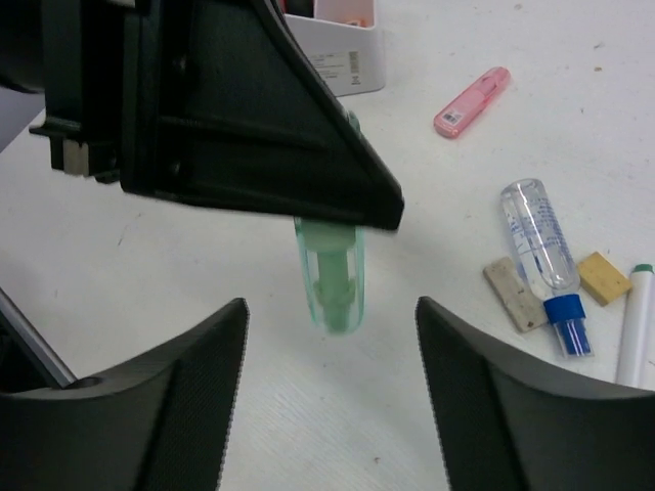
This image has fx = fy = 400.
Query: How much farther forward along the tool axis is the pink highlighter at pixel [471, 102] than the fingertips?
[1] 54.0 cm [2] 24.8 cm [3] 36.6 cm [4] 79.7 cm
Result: [2]
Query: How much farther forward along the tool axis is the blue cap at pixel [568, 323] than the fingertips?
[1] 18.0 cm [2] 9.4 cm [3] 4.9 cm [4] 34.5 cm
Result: [3]
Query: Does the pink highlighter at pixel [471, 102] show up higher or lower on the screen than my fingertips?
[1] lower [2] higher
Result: [2]
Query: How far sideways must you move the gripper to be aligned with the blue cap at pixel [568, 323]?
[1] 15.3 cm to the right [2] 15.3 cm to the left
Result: [1]
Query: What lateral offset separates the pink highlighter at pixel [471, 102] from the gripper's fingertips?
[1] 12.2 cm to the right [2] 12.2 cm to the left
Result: [1]
